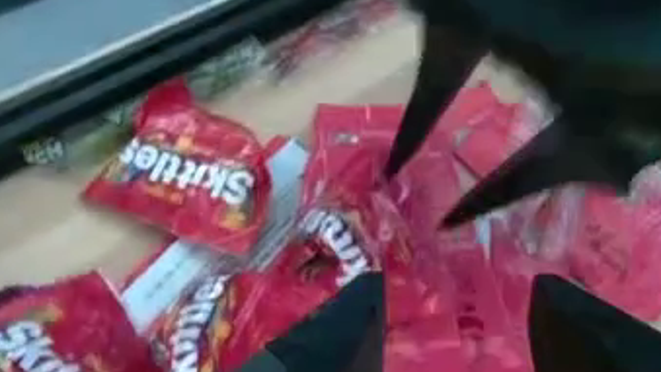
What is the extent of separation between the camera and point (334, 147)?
0.980 ft

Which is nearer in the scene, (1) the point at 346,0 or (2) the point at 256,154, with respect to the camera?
(2) the point at 256,154

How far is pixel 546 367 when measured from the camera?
9.4 centimetres

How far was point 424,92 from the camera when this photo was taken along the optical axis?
0.762ft

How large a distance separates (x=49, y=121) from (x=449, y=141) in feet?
0.592

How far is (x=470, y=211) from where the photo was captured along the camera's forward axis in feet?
0.802

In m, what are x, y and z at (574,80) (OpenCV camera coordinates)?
(0.060, -0.026, 0.150)

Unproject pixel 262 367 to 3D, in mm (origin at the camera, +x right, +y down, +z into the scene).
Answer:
(-8, 21, 73)

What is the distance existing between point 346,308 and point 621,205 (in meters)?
0.255

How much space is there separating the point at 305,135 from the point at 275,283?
94mm

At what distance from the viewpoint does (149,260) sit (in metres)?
0.263

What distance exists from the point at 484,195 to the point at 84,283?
153mm

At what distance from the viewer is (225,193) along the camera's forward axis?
261 millimetres

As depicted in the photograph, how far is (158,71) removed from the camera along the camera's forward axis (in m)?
0.304

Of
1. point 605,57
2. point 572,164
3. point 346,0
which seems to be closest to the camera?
point 605,57

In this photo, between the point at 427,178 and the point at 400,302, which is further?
the point at 427,178

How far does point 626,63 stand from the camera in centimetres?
13.7

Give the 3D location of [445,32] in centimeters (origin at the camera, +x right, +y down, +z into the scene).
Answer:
(4.0, -5.2, 21.2)

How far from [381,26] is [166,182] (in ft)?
0.534

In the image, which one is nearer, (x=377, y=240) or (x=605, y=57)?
(x=605, y=57)

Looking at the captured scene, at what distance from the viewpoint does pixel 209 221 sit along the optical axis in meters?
0.258

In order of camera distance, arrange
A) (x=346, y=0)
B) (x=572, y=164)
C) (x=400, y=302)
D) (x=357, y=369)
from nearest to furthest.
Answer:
1. (x=357, y=369)
2. (x=572, y=164)
3. (x=400, y=302)
4. (x=346, y=0)

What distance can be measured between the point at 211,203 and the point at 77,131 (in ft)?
0.243
